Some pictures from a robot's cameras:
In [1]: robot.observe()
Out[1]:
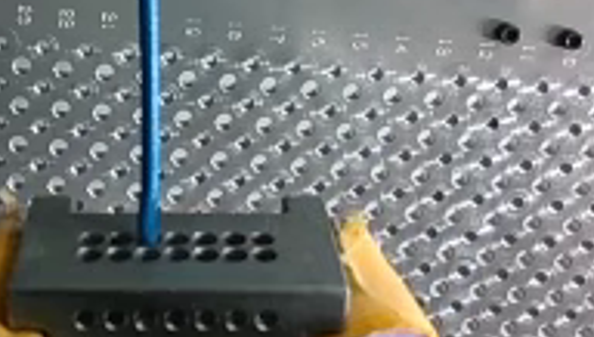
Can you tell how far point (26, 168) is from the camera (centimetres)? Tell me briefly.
Roughly 44.6 cm.
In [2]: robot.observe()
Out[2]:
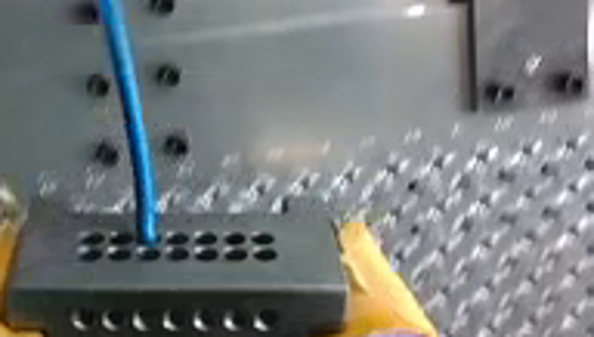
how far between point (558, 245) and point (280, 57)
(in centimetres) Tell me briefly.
Roughly 15.7 cm.
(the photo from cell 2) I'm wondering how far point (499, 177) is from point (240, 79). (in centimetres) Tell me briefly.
Estimated: 12.6 cm.
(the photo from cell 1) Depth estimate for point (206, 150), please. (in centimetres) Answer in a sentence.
I'd estimate 45.6 cm.
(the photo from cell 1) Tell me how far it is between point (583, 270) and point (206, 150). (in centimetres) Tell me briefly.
About 20.5 cm, straight-line.
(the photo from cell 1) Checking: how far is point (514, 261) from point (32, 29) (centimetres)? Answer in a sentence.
My estimate is 27.1 cm.
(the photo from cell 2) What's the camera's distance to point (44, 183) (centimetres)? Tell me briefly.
Roughly 38.6 cm.
